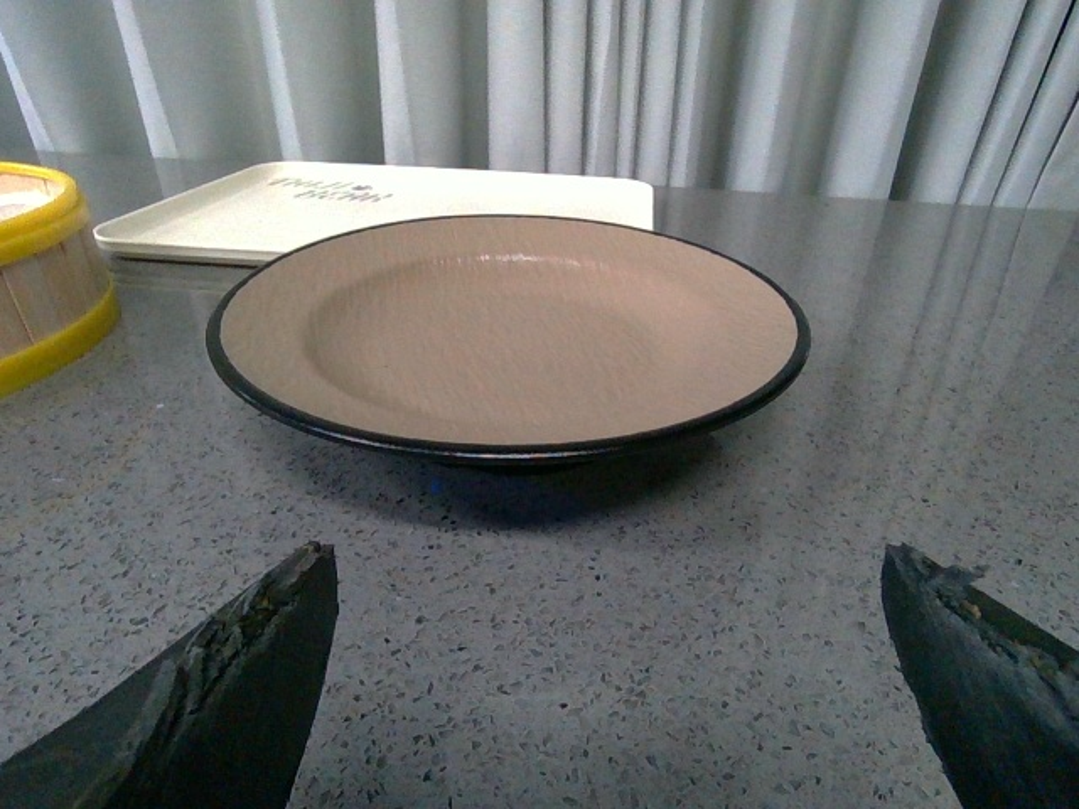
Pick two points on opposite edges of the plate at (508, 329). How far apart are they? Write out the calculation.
Real size ≈ 20.4 cm
Edges: (206, 342), (810, 342)
Size in the image = 810 − 206 = 604 px
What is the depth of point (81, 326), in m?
0.316
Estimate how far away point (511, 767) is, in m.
0.149
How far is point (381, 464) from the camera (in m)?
0.247
